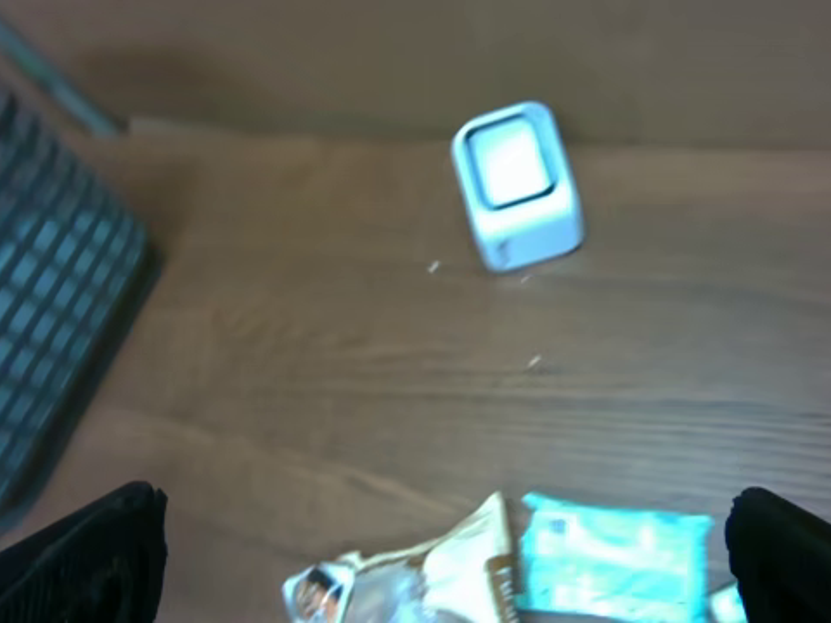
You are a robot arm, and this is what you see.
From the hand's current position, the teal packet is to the right.
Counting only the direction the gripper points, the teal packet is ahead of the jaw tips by 205 millimetres.
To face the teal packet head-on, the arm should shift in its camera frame down.
